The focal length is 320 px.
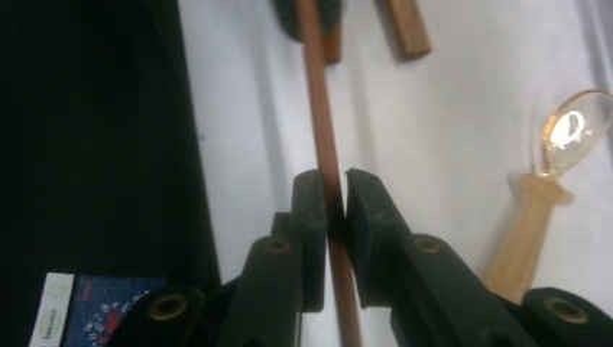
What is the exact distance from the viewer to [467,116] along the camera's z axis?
168 mm

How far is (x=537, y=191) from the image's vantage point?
15.9 centimetres

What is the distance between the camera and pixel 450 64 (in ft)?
0.55

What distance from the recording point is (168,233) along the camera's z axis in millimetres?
169

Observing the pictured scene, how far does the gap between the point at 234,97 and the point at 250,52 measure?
2.5 centimetres

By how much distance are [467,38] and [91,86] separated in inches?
7.90

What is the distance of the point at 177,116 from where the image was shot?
0.17 meters

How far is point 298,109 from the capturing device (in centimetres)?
16.1

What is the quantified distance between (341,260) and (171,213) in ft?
0.36

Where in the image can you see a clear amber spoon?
(550, 180)

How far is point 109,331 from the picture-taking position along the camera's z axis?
0.526 feet

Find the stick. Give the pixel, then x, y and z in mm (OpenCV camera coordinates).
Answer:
(323, 123), at (5, -15, 94)

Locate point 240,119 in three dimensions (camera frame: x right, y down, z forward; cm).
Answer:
(-3.3, -2.7, 15.8)

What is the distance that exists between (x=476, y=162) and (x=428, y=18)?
0.08 m

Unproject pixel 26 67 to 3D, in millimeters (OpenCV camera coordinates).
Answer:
(-135, -52, 151)

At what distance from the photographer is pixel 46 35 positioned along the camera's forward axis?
156mm

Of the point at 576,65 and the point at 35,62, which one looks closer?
the point at 35,62
